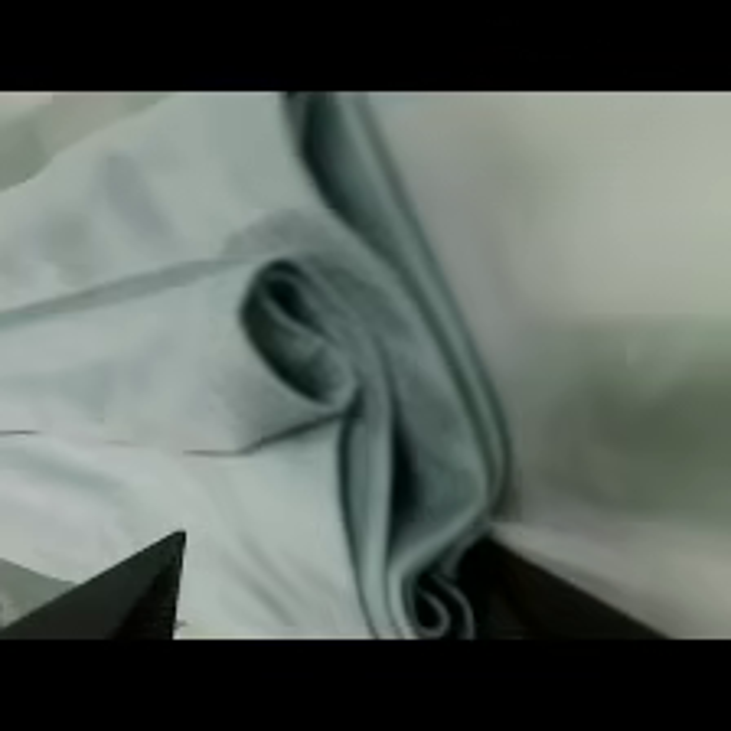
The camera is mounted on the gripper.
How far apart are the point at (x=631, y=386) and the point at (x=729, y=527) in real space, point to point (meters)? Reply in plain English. Estimated: 0.03 m.
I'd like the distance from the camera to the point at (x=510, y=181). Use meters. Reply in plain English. Roughly 0.13 m from the viewpoint.
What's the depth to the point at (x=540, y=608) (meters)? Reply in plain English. 0.15 m or so.
